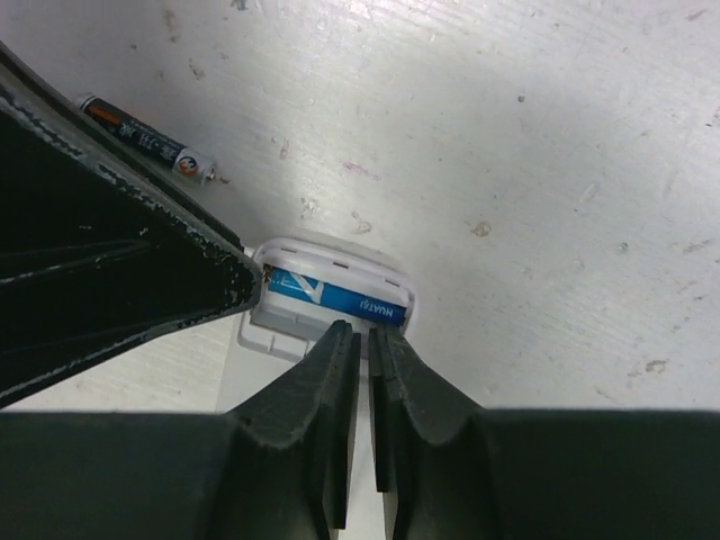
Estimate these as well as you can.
<question>If the blue battery at (x=290, y=284) and the dark battery at (x=132, y=132) swapped places, on which side of the blue battery at (x=290, y=284) would the dark battery at (x=132, y=132) then be in the image, right or left?</question>
<answer>right</answer>
<question>Which half of the photo could you skip when looking for the dark battery at (x=132, y=132), right or left?</question>
<answer>right</answer>
<question>Compared with the blue battery at (x=290, y=284), does the dark battery at (x=132, y=132) have more room between it and the photo's top edge?</question>
<answer>no</answer>
